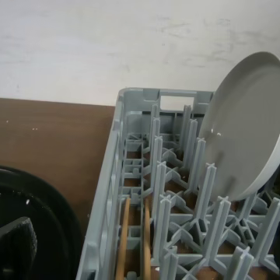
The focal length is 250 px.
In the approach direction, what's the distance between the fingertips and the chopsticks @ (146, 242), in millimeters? 128 millimeters
